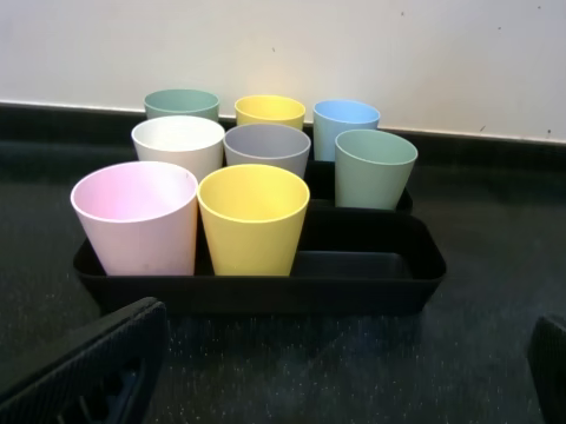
**Question:** Measuring how far the pink cup at 131,199 is from the green cup at 369,172, with the tape's end hooked on the pink cup at 131,199, which way does the tape run across the photo: right or left?
A) left
B) right
**Answer:** B

**Question:** Splitting the image with a vertical line between the yellow cup at 255,196 and the green cup at 369,172, is the yellow cup at 255,196 in the left or right part?
A) left
B) right
**Answer:** A

**Question:** For an observer opposite the camera and looking at it, does the yellow cup at 255,196 appear to the right of the pink cup at 131,199?
A) yes
B) no
**Answer:** B

**Question:** Is it false that the black tray at 369,269 sits right of the photo's centre?
A) no
B) yes
**Answer:** A

**Question:** In a list sorted by decreasing x-coordinate, would an object exactly at the image centre come after or before the black tray at 369,269?
A) after
B) before
**Answer:** A

